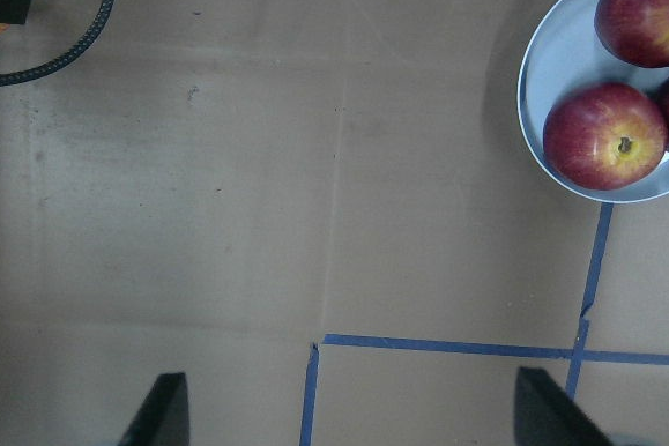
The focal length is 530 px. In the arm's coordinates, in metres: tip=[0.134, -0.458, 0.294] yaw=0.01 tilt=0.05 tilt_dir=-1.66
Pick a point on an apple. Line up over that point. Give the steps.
Apple: at (604, 132)
Spot straight below the gripper: (325, 207)
Gap right in the image ≈ 0.192 m
Gap up in the image ≈ 0.063 m
Image right, in the arm's axes = (cos(yaw), sin(yaw)) = (cos(0.01), sin(0.01)) = (1.000, 0.010)
Image up, in the arm's axes = (-sin(yaw), cos(yaw)) = (-0.010, 1.000)
Move = gap right * image right + gap up * image up = 0.192 * (1.000, 0.010) + 0.063 * (-0.010, 1.000) = (0.191, 0.065) m
Target = tip + move = (0.134, -0.458) + (0.191, 0.065) = (0.325, -0.393) m
Distance to move = sqrt(0.191^2 + 0.065^2) = 0.202 m
Lined up before the move (within 0.02 m)? 0.202 >= 0.02, so no
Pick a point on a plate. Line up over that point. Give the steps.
Plate: at (566, 57)
Spot straight below the gripper: (325, 207)
Gap right in the image ≈ 0.192 m
Gap up in the image ≈ 0.120 m
Image right, in the arm's axes = (cos(yaw), sin(yaw)) = (cos(0.01), sin(0.01)) = (1.000, 0.010)
Image up, in the arm's axes = (-sin(yaw), cos(yaw)) = (-0.010, 1.000)
Move = gap right * image right + gap up * image up = 0.192 * (1.000, 0.010) + 0.120 * (-0.010, 1.000) = (0.191, 0.122) m
Target = tip + move = (0.134, -0.458) + (0.191, 0.122) = (0.325, -0.336) m
Distance to move = sqrt(0.191^2 + 0.122^2) = 0.227 m
Lined up before the move (within 0.02 m)? 0.227 >= 0.02, so no
